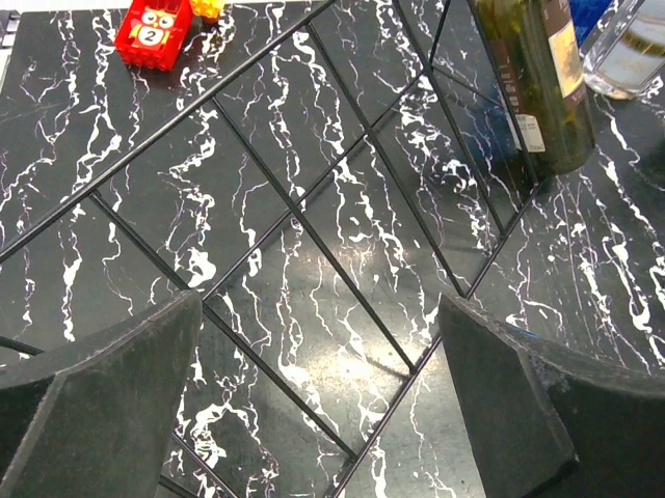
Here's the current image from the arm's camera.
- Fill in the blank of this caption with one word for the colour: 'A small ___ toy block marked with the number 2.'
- Red
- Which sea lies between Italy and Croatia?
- The Adriatic Sea
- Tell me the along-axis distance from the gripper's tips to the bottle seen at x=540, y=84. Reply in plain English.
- I'd say 28 cm.
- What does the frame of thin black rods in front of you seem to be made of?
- Metal, probably coated wire
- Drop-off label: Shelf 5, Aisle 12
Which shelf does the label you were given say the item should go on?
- It should go on shelf 5.
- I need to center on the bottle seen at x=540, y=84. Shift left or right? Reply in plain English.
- Right, no doubt.
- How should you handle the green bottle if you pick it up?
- Grip it firmly but gently, keeping it upright
